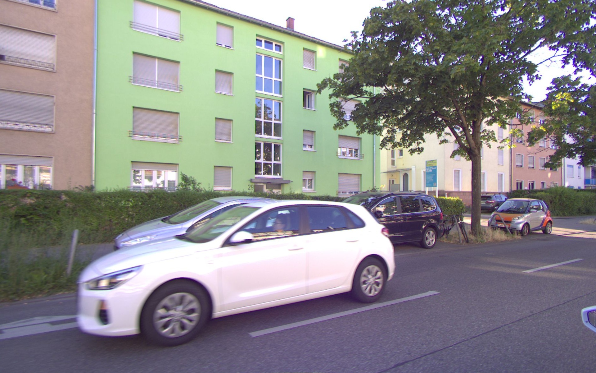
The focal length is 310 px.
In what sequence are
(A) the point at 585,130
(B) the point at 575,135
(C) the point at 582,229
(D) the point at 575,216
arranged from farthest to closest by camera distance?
(D) the point at 575,216
(B) the point at 575,135
(A) the point at 585,130
(C) the point at 582,229

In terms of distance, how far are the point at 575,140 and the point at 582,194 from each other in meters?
11.1

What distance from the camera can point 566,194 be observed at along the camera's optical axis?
25395mm

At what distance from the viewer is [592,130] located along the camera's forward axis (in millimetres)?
20305

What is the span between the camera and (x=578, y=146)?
783 inches

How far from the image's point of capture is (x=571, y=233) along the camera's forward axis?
13.4 meters

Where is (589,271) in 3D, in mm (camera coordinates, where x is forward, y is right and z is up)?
(6133, 5813, -1602)

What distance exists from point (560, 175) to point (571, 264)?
46.8 metres

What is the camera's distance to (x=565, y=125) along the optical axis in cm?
1933

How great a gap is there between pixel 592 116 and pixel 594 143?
1915 millimetres

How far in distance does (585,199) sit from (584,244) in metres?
23.9

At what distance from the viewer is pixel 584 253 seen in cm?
822

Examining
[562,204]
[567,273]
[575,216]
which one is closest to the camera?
[567,273]

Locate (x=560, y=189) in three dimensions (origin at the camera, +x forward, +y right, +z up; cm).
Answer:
(2482, 2111, -3)

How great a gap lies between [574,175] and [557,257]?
166 ft

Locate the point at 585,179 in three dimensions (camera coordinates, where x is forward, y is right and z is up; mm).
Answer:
(45488, 42403, 1363)

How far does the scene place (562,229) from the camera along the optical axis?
1493cm

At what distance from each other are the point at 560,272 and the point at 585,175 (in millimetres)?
56971

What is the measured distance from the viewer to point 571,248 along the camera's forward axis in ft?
30.5

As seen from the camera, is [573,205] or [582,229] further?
[573,205]

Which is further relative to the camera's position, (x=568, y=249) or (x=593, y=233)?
(x=593, y=233)

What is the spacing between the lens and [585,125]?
1928cm

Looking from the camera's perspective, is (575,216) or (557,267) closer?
(557,267)
